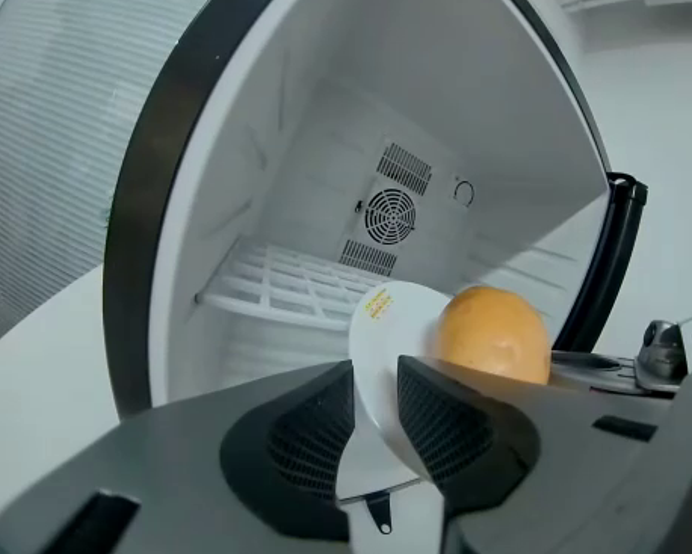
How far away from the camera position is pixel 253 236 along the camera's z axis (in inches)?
10.43

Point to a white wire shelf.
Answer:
(284, 275)

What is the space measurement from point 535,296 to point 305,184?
335 mm

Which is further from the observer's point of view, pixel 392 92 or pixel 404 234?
pixel 404 234

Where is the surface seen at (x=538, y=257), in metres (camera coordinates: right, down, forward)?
(0.263, -0.020, 0.247)

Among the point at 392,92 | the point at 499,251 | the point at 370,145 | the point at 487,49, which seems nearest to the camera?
the point at 487,49

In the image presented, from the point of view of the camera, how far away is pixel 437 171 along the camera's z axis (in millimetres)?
303

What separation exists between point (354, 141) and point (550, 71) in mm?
222

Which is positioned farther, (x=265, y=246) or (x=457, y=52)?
(x=265, y=246)

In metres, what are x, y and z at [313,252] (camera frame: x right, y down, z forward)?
(-0.043, -0.031, 0.300)

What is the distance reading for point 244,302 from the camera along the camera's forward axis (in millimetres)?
126

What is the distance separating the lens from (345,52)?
0.552ft

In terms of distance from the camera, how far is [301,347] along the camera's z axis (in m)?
0.34

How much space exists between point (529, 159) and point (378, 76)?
215 millimetres

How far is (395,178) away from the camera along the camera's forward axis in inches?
11.48

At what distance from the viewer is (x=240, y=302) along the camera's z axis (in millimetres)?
124

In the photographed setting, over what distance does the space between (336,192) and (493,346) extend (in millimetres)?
242

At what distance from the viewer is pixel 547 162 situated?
0.19m

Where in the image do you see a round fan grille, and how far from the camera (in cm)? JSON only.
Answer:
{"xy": [390, 218], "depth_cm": 30.0}

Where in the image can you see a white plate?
(387,338)

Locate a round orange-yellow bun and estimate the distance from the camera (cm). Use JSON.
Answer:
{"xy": [494, 335], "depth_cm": 11.0}
